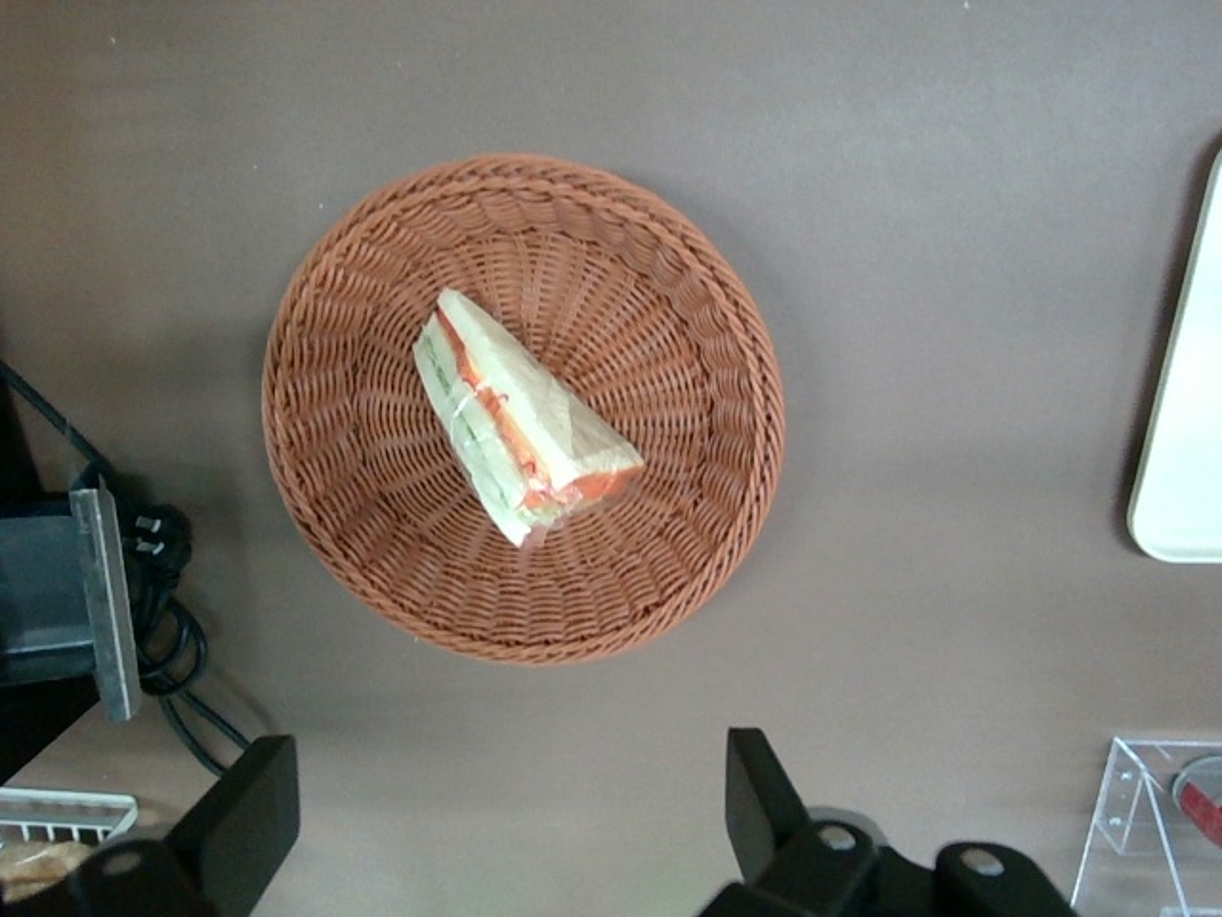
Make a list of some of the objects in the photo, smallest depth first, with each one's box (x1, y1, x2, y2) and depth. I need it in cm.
wrapped sandwich: [414, 288, 643, 546], 35.4 cm
brown wicker basket: [263, 155, 783, 665], 42.5 cm
clear acrylic box: [1071, 737, 1222, 917], 56.0 cm
white plastic basket: [0, 787, 137, 848], 56.1 cm

